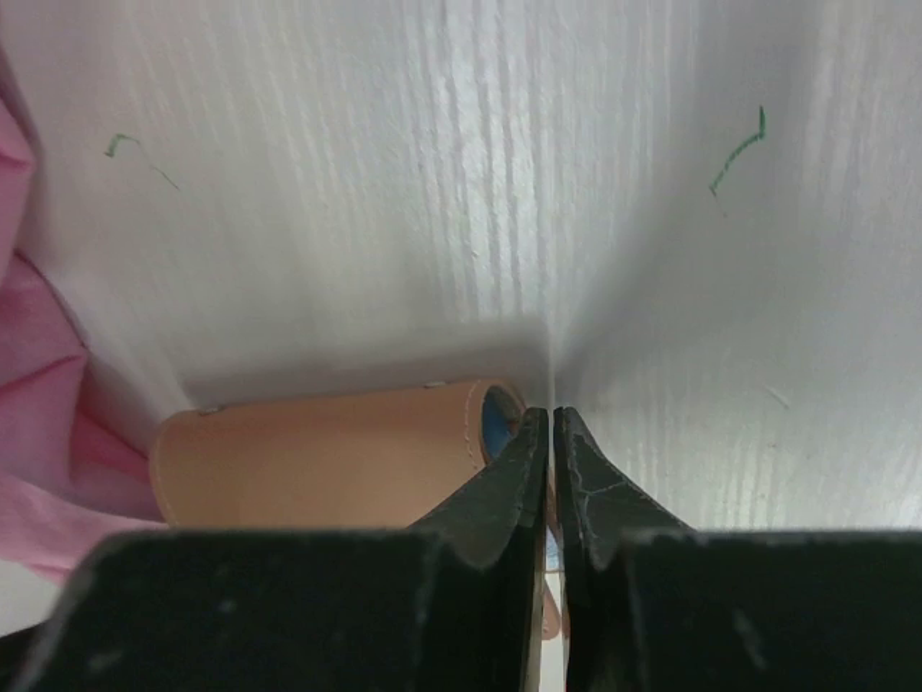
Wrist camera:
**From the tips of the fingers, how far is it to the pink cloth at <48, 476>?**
14.6 centimeters

